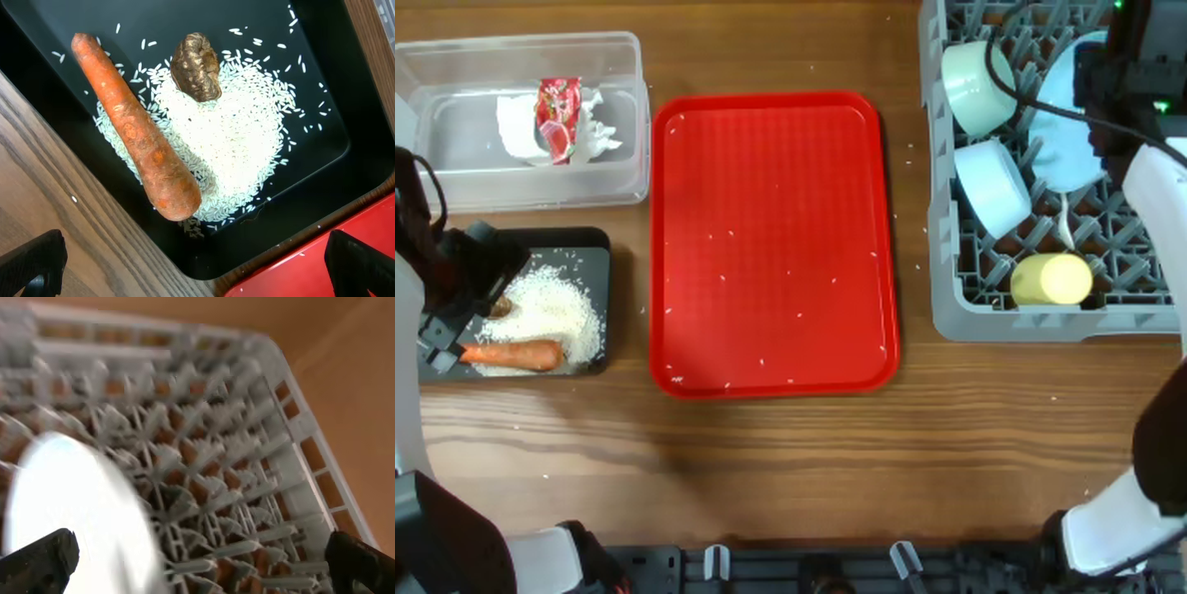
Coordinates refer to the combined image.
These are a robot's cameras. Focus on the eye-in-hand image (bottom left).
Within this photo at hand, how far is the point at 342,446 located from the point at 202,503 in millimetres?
309

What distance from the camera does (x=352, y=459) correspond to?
472 mm

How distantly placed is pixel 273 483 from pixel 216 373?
0.620ft

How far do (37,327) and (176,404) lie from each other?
18.5cm

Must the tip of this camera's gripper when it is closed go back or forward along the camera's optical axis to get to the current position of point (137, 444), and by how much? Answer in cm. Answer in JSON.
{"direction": "forward", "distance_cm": 23.4}

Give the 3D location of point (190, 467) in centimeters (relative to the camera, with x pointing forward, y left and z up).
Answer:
(34.5, 0.9, -2.8)

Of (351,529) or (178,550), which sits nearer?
(178,550)

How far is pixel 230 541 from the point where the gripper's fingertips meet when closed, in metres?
0.26

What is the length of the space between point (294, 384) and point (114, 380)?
0.25 metres

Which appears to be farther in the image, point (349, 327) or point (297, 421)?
point (349, 327)

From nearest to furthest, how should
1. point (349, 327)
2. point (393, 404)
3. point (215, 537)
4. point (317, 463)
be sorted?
point (215, 537), point (317, 463), point (393, 404), point (349, 327)

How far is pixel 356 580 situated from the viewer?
0.08m

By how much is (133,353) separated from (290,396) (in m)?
0.23

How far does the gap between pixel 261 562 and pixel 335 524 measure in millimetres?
112

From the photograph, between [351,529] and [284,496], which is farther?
[284,496]

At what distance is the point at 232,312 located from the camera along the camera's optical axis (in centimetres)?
37.2

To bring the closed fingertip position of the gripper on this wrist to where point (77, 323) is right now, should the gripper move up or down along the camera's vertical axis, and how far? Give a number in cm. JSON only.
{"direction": "up", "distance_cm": 16.4}

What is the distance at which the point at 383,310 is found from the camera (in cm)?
42.0

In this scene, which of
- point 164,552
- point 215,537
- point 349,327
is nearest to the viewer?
point 164,552

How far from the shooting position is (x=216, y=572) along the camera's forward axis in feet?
0.98

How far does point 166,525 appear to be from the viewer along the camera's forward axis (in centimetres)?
30.3

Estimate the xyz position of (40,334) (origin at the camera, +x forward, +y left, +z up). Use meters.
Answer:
(0.279, 0.166, 0.116)

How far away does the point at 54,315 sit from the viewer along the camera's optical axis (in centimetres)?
26.6

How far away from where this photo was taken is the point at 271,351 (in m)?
0.41

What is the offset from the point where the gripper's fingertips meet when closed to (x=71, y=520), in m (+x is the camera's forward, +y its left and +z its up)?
(0.065, 0.076, -0.010)

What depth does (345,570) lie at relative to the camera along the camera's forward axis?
8.3 cm

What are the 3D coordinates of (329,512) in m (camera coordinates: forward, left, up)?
(0.354, -0.177, -0.089)
